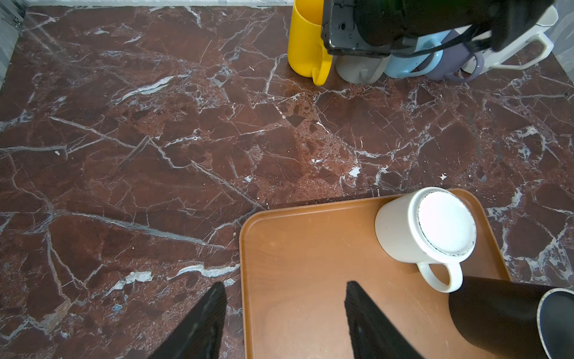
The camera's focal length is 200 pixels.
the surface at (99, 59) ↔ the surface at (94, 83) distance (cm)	4.9
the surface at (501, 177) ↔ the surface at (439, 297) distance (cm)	24.3
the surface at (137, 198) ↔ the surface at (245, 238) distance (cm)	16.4
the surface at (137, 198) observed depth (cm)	28.8
